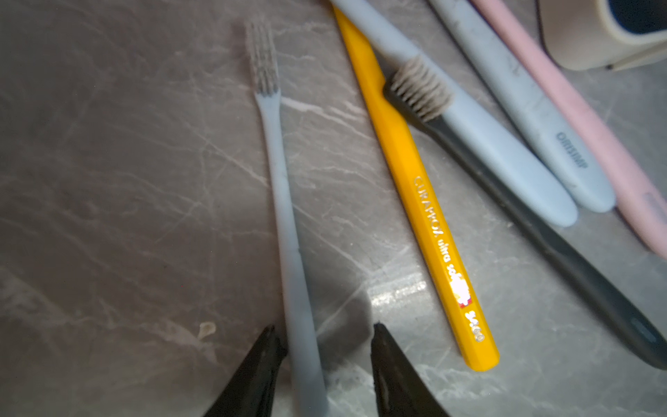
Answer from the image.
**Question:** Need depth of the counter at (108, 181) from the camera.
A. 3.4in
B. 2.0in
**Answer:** A. 3.4in

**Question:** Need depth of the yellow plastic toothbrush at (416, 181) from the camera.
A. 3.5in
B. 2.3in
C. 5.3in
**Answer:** A. 3.5in

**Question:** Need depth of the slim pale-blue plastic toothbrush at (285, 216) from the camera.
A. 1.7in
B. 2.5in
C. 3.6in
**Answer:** C. 3.6in

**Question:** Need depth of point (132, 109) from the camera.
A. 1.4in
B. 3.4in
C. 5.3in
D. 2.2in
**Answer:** B. 3.4in

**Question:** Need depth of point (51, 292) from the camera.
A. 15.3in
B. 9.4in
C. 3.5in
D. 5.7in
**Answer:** C. 3.5in

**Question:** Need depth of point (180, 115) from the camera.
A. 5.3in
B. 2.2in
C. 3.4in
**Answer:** C. 3.4in

